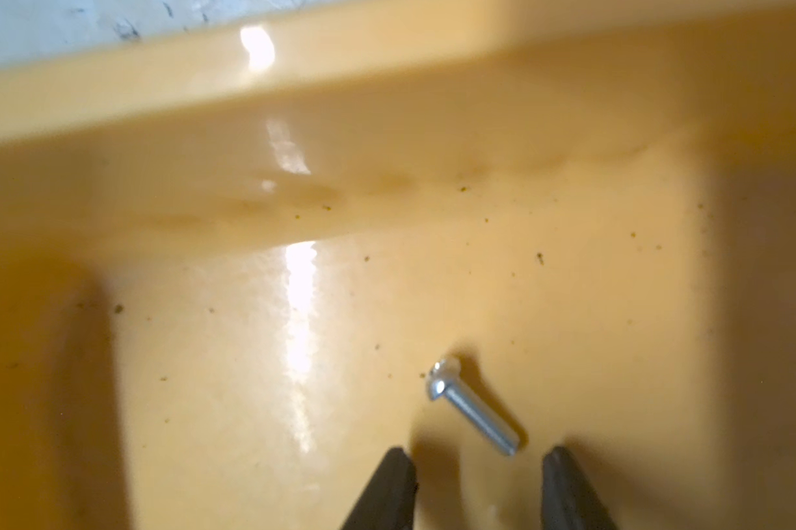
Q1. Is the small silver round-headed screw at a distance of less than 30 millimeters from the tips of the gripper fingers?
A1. yes

